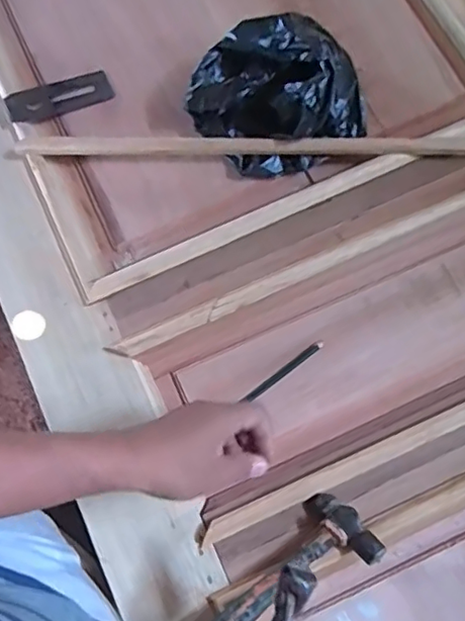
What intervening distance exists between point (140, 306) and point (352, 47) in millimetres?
445

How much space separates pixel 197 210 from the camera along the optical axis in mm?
720

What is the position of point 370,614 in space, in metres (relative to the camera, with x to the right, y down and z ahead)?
(0.139, 0.306, 0.578)

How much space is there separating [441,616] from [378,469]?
15.4cm

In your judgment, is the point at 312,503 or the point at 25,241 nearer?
the point at 312,503

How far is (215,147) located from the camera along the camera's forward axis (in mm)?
710

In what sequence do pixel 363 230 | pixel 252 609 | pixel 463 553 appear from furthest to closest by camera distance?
pixel 363 230 → pixel 463 553 → pixel 252 609

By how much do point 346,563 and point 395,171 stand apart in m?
0.450

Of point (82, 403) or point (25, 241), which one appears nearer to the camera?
point (82, 403)

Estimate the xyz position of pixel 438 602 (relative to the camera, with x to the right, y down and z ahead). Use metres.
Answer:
(0.207, 0.294, 0.578)

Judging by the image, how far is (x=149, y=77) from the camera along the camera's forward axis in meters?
0.801

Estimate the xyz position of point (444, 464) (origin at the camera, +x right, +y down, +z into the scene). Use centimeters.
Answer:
(22.1, 16.2, 61.0)

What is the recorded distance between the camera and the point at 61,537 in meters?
0.625

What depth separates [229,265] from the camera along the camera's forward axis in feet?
2.248

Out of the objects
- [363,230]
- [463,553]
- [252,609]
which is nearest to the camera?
[252,609]

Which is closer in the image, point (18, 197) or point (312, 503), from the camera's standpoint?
point (312, 503)

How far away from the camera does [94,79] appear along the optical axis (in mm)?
780

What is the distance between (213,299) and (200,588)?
0.302 metres

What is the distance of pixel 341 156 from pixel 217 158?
14.9 centimetres

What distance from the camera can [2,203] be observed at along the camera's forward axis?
727mm

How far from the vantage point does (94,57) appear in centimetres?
83.7

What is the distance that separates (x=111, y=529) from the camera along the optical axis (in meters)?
0.589

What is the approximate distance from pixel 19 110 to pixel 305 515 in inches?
23.48
